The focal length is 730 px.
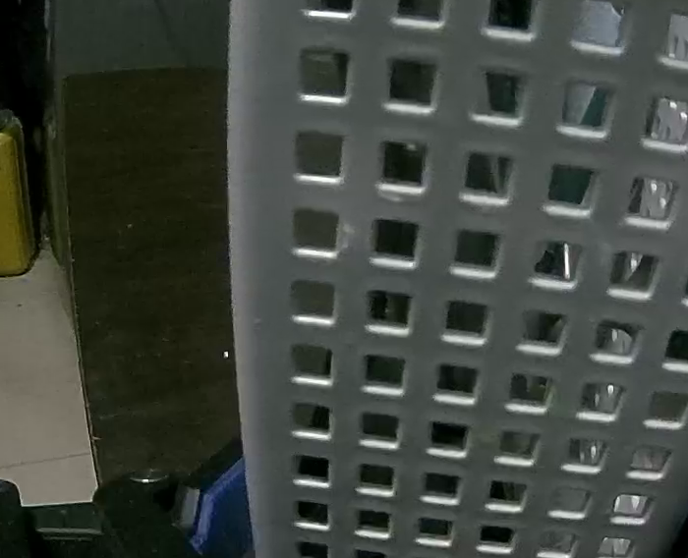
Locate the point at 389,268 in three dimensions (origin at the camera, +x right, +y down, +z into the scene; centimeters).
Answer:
(0.6, -0.1, 9.3)

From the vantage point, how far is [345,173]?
8.8cm

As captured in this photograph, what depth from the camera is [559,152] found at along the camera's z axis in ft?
0.27

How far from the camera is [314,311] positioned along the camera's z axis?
0.10 meters

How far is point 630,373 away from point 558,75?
4.2 cm

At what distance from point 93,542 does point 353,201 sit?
61mm

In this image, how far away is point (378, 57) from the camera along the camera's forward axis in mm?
81

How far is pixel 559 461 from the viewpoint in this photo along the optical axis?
10.3 centimetres

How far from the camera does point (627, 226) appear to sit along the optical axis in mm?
86

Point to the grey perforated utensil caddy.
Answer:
(502, 201)

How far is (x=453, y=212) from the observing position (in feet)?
0.29

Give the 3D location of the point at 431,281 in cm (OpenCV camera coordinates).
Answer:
(1.1, 0.0, 9.3)

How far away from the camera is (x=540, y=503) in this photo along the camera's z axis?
0.351ft
